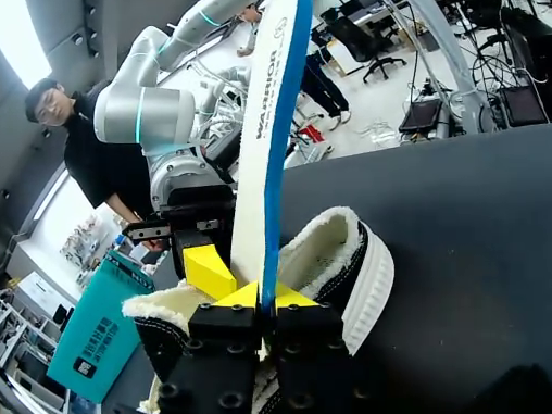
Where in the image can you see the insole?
(267, 130)

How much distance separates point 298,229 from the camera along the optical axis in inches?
10.48

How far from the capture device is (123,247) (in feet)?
10.54

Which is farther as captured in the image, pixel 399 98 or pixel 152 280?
pixel 399 98

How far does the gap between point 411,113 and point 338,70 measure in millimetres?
3436

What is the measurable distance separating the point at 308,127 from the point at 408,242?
2173 millimetres

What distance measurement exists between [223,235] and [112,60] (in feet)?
13.00

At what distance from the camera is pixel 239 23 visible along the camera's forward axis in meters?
4.07

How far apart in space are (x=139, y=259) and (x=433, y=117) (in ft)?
6.01

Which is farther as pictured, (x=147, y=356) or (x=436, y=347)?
(x=147, y=356)

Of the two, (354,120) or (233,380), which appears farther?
(354,120)

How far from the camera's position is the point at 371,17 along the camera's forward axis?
2388mm

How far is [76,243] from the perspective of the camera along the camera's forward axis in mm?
3002

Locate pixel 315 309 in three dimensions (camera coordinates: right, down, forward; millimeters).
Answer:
(16, 42, 86)

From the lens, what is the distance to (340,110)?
90.18 inches

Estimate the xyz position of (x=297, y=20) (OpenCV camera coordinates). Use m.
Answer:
(0.009, -0.074, 0.069)

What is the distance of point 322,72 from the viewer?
2039 mm

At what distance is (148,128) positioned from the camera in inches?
11.65
